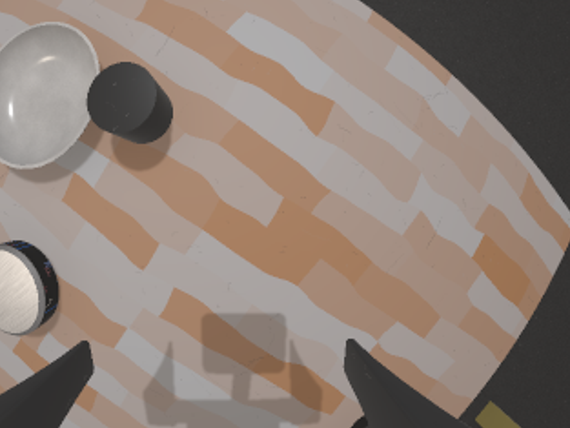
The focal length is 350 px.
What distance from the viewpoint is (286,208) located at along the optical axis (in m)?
0.286

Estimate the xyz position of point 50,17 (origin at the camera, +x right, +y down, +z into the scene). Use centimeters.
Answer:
(-21.8, -19.3, 24.3)

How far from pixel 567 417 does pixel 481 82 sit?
225.8 cm

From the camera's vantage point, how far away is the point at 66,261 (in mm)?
264

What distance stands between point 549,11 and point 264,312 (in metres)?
2.191

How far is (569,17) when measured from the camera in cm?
135.9

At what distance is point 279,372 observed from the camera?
296 millimetres

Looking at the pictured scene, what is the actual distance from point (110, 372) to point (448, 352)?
13.29 inches

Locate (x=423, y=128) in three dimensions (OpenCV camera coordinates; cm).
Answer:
(12.7, -7.7, 29.6)

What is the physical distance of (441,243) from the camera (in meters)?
0.307

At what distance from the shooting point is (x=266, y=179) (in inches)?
11.10

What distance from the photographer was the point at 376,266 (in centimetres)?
30.0

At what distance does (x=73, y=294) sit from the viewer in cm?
26.7

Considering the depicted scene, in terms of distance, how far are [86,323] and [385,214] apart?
11.23 inches

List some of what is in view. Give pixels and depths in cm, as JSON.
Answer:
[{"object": "bowl", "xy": [37, 95], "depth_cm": 24.5}, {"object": "can", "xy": [17, 286], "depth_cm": 22.7}, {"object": "cylinder", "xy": [130, 102], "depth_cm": 20.7}]
